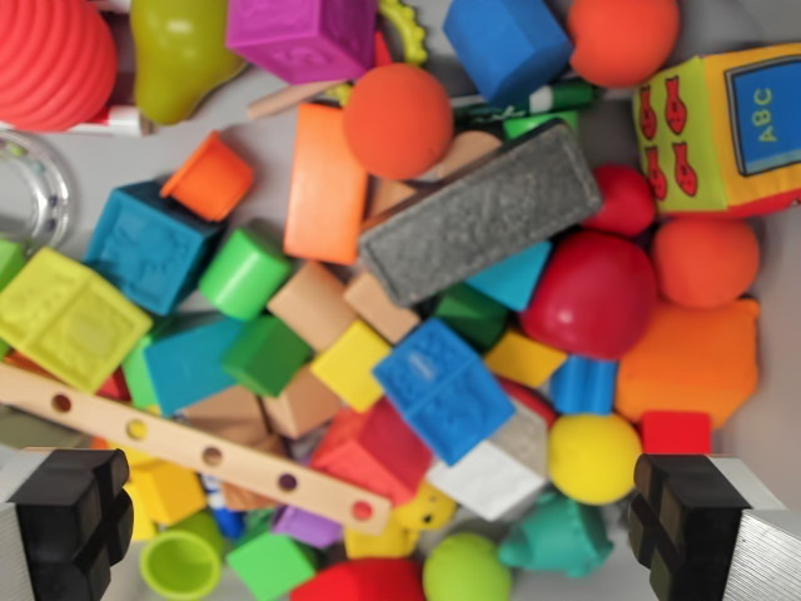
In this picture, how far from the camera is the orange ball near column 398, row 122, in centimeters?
32

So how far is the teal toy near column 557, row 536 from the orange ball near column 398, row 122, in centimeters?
28

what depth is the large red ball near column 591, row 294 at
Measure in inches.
14

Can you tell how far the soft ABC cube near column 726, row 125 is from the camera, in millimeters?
312

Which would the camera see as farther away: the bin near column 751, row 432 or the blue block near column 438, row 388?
bin

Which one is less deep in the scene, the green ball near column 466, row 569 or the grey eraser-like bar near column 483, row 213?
grey eraser-like bar

